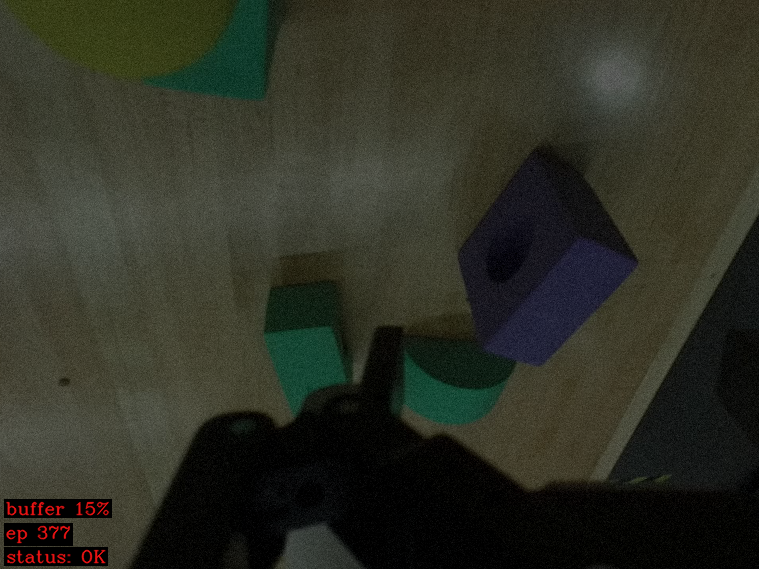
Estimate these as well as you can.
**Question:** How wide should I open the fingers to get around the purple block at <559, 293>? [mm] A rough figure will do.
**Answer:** 88 mm

